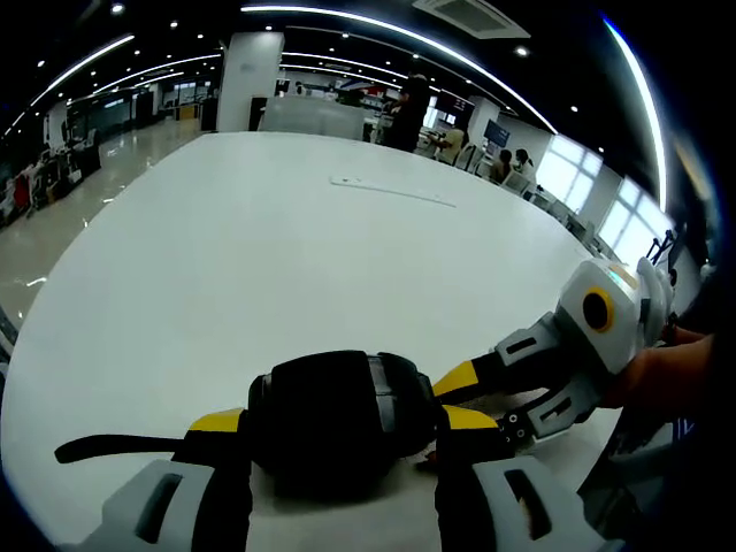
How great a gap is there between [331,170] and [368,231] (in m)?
0.240

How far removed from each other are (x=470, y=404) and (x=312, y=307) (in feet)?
0.511

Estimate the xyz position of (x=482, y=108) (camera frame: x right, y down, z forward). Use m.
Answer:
(3.185, -4.615, 4.242)

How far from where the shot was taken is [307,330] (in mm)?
187

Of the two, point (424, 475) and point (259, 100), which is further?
point (259, 100)

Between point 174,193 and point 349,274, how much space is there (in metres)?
0.328

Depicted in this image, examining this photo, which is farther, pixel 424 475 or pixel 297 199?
pixel 297 199

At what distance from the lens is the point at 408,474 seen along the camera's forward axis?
0.123 metres

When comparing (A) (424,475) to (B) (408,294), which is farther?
(B) (408,294)

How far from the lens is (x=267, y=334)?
6.93 inches

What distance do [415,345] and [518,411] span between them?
10.3cm

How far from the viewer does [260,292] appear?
20.2 cm

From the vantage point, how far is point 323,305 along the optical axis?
0.686 ft

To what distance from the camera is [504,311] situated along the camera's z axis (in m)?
0.262

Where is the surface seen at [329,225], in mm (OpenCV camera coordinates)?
(-34, -83, 301)

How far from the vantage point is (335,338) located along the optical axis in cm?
18.8

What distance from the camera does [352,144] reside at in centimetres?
72.0

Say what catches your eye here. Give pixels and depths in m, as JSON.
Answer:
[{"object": "black tape measure", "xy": [338, 405], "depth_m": 0.072}]
